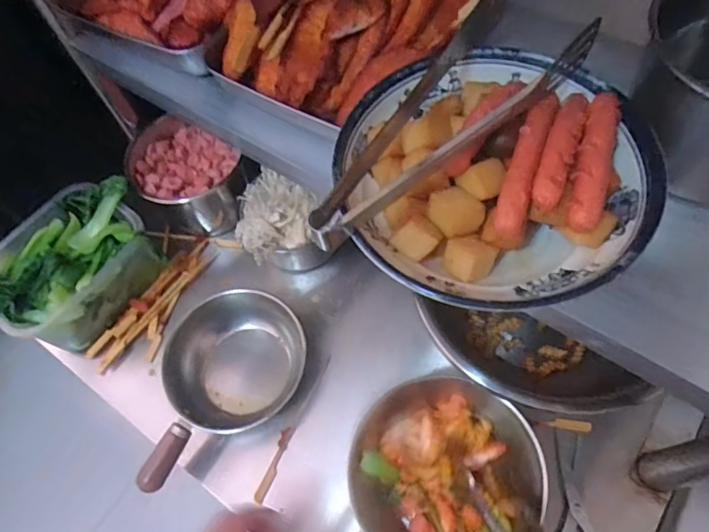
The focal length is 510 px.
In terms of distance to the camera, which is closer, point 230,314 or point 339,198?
point 339,198

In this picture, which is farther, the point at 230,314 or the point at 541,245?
the point at 230,314

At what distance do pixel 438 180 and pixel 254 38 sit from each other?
22.2 centimetres

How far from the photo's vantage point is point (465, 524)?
19.75 inches

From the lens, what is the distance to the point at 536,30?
19.41 inches

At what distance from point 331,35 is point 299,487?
1.628ft

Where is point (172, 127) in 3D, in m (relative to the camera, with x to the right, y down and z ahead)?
(-0.254, -0.193, 0.705)

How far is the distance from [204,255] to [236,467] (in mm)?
277

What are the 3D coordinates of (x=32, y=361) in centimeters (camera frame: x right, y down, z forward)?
(-100.0, 29.6, 156.9)

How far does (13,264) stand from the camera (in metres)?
0.616

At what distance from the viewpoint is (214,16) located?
480 millimetres

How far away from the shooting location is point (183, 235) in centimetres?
70.7

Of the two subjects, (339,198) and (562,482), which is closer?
(339,198)

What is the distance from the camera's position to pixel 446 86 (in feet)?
1.287

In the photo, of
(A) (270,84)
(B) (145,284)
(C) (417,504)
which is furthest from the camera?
(B) (145,284)

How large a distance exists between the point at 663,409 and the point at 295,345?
41.3 centimetres

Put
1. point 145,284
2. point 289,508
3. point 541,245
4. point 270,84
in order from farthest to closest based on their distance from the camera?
point 145,284
point 289,508
point 270,84
point 541,245

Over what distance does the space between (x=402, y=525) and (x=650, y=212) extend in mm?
387

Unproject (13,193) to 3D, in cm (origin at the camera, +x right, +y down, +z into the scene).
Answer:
(-48.1, -10.2, 71.3)

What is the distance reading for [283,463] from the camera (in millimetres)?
611

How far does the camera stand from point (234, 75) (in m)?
0.449

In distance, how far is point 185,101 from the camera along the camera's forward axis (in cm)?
50.9

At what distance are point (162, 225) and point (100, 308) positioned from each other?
14.7 centimetres
